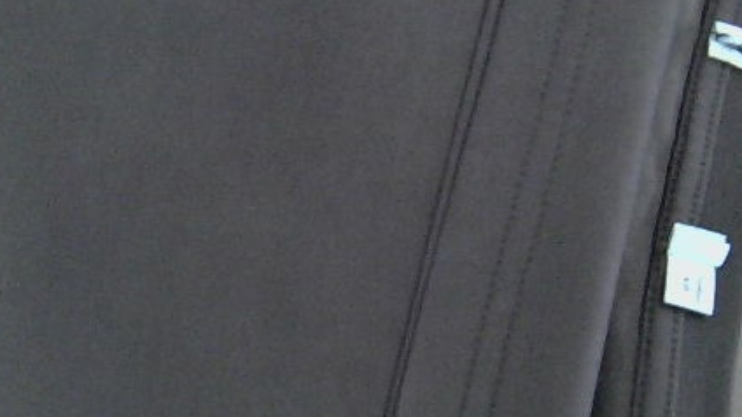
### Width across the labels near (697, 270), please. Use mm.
12 millimetres

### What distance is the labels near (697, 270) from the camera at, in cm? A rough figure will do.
18 centimetres

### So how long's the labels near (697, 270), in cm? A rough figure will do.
2 centimetres

